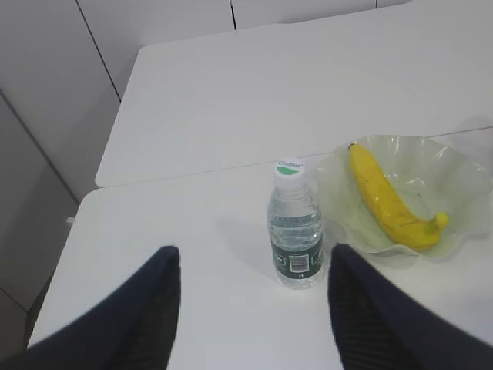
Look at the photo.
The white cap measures 1.1 inches across.
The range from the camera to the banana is 16.7 inches.
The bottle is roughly 2.1 inches across.
